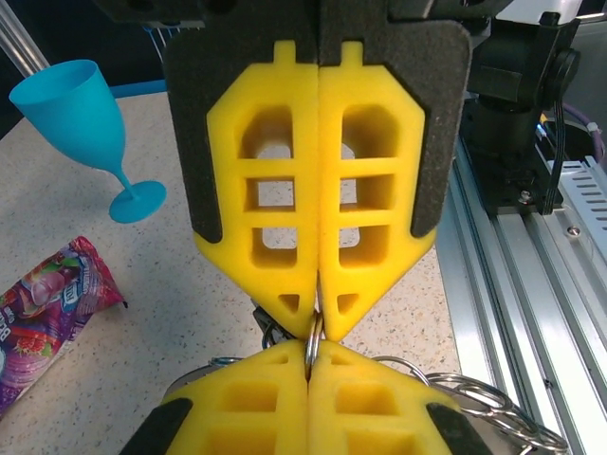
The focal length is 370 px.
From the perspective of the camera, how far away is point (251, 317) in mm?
333

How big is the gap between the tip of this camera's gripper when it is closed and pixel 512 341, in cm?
25.3

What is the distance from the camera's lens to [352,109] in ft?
0.227

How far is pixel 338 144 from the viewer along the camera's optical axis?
2.74 inches

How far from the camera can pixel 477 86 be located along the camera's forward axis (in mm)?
341

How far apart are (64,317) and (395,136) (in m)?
0.349

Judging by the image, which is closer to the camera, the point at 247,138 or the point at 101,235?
the point at 247,138

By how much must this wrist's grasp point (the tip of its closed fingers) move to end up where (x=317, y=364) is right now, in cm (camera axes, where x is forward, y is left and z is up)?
(-1.5, -0.2, 0.5)

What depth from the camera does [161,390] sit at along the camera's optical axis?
0.992 ft

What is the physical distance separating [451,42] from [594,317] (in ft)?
1.020

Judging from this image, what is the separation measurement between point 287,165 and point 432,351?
0.860 ft

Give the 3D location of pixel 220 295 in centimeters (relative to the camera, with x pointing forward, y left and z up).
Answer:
(35.5, 8.0, -6.6)

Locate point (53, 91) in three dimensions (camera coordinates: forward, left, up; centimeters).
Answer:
(37.5, 25.7, 13.9)

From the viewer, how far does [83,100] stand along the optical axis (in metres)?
0.336

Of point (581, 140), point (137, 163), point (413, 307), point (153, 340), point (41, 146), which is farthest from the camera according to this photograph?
point (41, 146)

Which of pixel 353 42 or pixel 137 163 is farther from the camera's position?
pixel 137 163

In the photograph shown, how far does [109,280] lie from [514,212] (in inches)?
15.85

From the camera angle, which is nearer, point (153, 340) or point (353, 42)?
point (353, 42)

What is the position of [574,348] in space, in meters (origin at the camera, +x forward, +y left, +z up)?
(0.269, -0.199, -0.089)

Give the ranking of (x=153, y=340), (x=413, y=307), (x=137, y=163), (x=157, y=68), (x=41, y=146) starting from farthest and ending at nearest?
1. (x=157, y=68)
2. (x=41, y=146)
3. (x=137, y=163)
4. (x=153, y=340)
5. (x=413, y=307)

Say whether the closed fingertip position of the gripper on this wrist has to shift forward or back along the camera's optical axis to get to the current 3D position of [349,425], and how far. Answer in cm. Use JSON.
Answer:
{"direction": "back", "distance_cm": 3.4}

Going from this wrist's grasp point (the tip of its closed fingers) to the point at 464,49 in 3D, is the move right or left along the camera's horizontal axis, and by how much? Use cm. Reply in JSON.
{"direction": "right", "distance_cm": 2.7}

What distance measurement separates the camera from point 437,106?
2.64 inches

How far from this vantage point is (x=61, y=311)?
31.8 cm

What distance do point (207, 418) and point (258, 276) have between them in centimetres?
3.0

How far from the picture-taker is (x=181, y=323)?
0.341 m

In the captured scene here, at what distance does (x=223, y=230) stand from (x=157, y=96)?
680 millimetres
